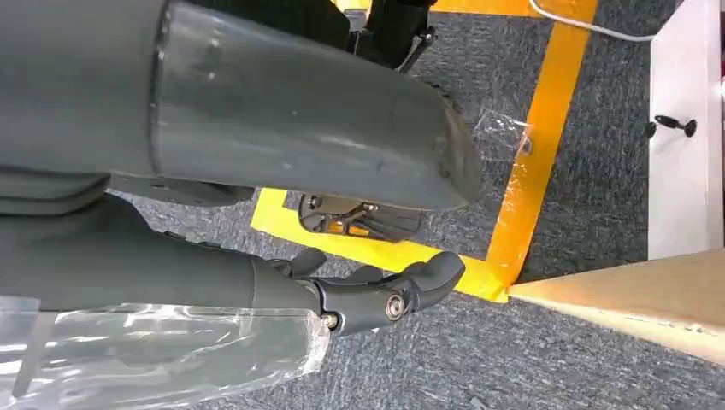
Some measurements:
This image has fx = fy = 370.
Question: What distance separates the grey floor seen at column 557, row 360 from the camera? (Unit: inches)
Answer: Estimated at 21.6in.

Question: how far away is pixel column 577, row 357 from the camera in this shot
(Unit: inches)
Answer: The camera is 21.3in from pixel column 577, row 357.

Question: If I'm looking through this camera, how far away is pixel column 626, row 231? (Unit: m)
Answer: 0.551m.

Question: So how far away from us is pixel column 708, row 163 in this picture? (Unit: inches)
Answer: 16.3in or so.

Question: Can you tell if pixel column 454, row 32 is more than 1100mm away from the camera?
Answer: Nope.

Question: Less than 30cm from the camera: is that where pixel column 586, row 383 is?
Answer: Nope.

